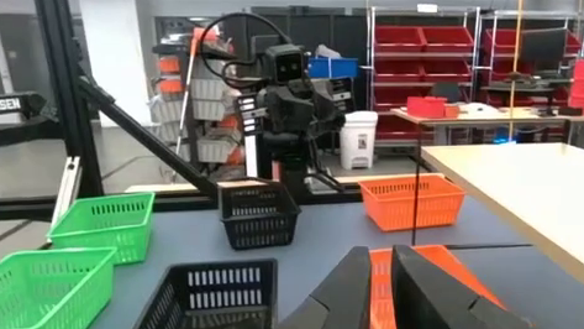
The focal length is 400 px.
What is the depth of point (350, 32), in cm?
372.1
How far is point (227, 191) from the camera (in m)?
0.668
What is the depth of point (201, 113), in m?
2.510
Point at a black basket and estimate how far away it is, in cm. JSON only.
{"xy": [210, 306], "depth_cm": 39.4}
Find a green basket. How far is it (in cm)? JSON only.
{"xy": [120, 213], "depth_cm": 59.1}
